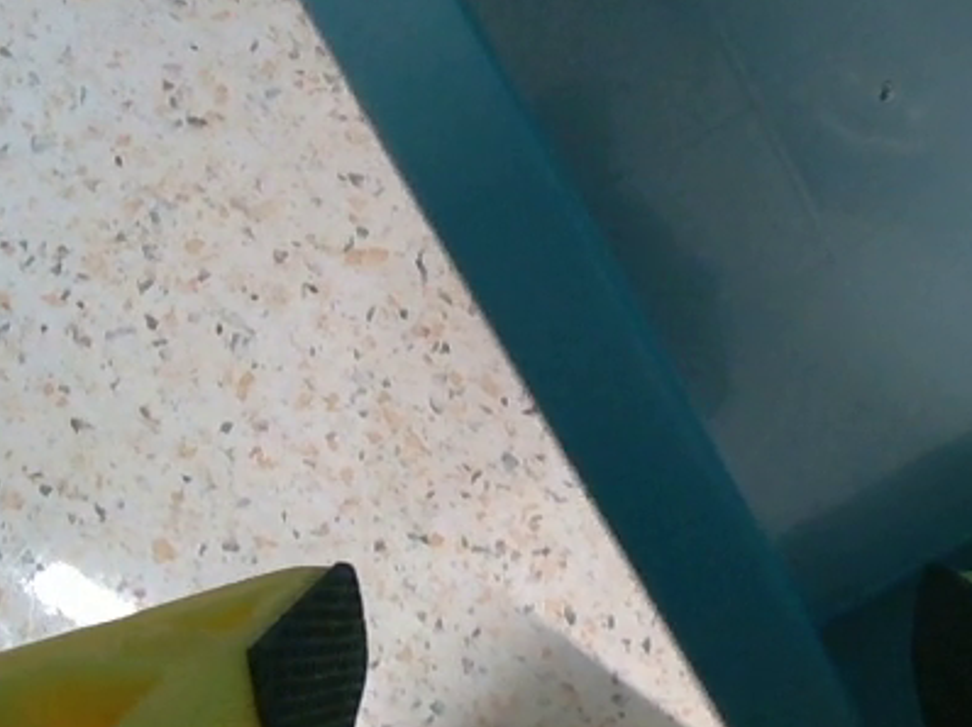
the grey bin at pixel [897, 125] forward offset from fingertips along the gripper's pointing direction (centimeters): 11.1
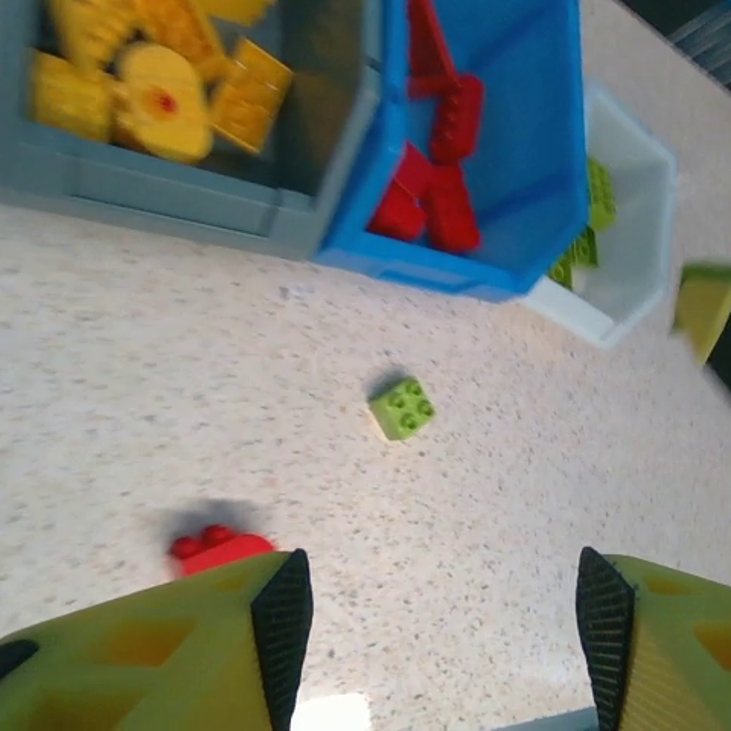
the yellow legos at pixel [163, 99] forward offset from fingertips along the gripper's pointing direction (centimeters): 26.5
